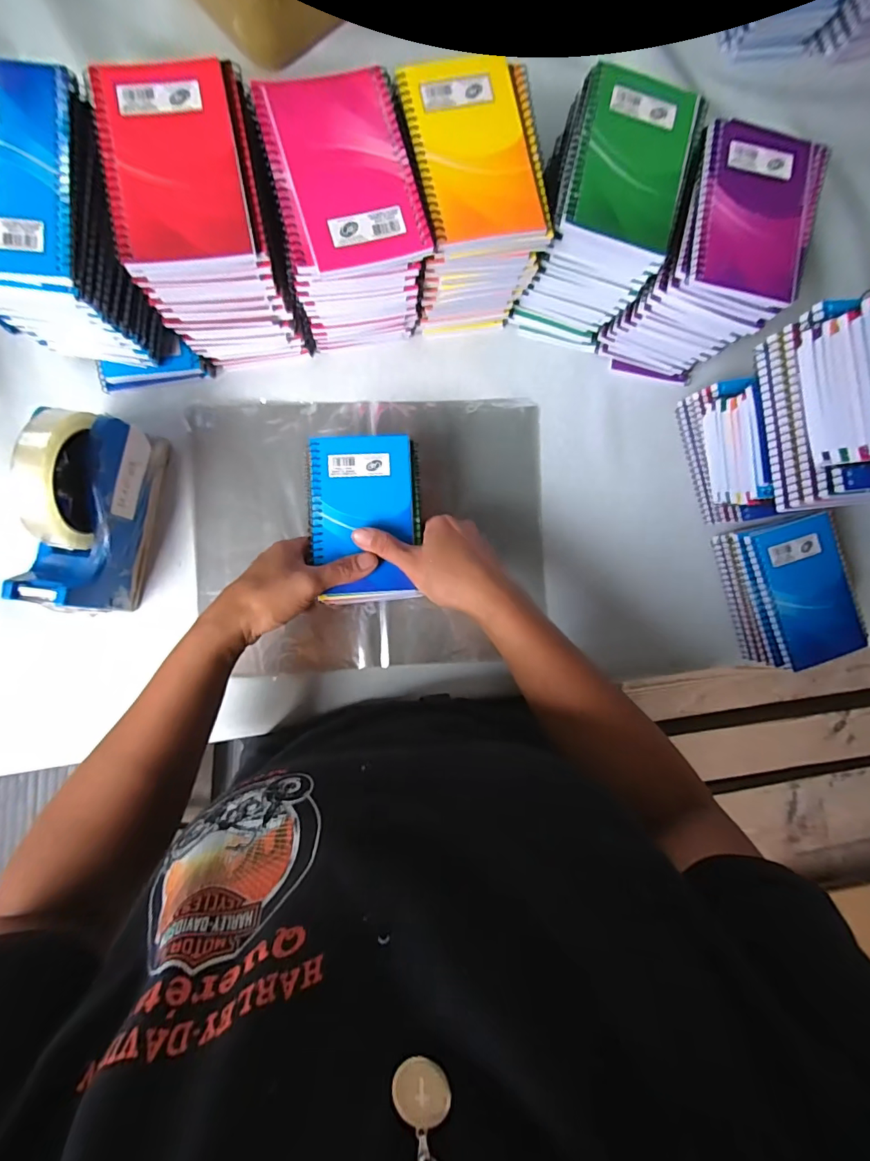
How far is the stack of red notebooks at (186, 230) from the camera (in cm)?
36.8
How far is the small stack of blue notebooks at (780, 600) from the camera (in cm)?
46.2
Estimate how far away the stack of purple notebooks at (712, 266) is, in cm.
42.1
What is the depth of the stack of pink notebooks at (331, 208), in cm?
38.6
